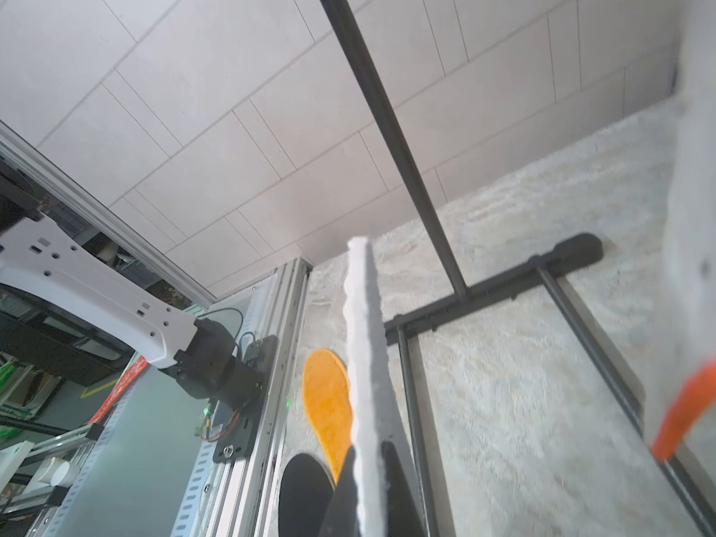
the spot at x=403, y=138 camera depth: 26.5 cm
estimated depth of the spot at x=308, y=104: 54.0 cm
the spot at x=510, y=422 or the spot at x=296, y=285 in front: the spot at x=510, y=422
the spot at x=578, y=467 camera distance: 23.9 cm
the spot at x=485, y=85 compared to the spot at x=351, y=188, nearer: the spot at x=485, y=85
